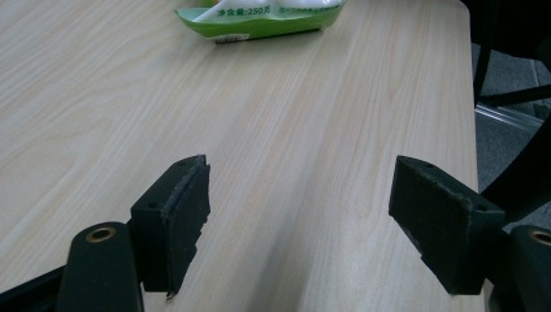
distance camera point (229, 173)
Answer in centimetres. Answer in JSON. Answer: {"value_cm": 16}
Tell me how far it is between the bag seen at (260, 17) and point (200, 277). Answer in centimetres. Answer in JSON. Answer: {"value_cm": 17}
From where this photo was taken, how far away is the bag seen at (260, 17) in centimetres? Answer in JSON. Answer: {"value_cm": 20}
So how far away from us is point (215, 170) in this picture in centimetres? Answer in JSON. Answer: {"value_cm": 16}
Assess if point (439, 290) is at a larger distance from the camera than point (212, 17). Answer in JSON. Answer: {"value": false}
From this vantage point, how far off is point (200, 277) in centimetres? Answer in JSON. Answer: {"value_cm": 13}
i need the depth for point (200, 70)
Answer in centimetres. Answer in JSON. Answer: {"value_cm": 20}
